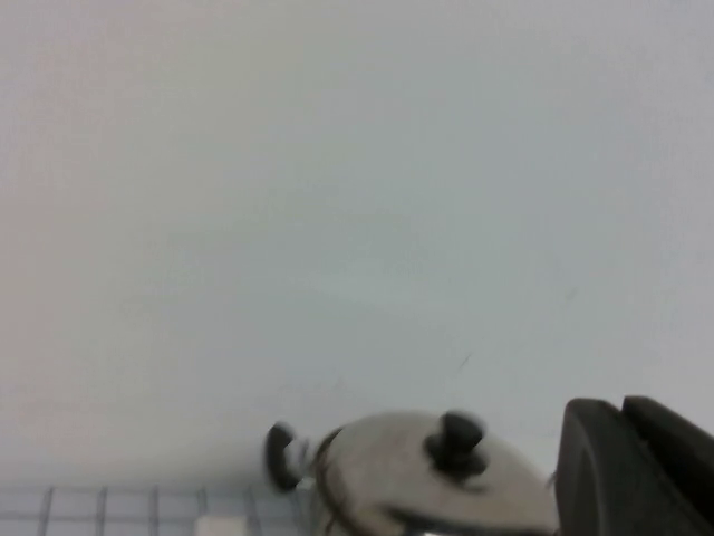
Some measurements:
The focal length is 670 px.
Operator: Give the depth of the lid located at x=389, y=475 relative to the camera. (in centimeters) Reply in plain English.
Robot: The lid located at x=389, y=475 is at a depth of 53.8 cm.
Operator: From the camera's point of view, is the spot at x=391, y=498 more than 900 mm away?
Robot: no
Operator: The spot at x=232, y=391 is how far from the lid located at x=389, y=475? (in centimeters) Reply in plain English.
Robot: The straight-line distance between the lid located at x=389, y=475 and the spot at x=232, y=391 is 23.7 cm.
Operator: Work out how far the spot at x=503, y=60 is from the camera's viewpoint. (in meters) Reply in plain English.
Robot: Looking through the camera, the spot at x=503, y=60 is about 0.649 m away.
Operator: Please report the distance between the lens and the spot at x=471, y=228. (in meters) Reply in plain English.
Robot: The range from the camera to the spot at x=471, y=228 is 0.706 m.
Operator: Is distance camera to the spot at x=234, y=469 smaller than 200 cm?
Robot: yes
